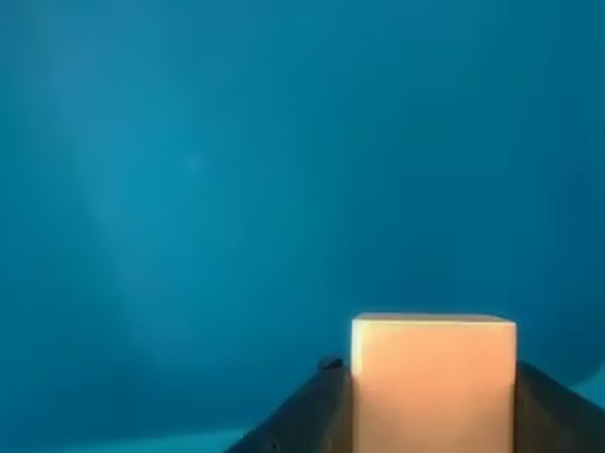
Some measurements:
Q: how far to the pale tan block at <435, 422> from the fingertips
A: 1.4 centimeters
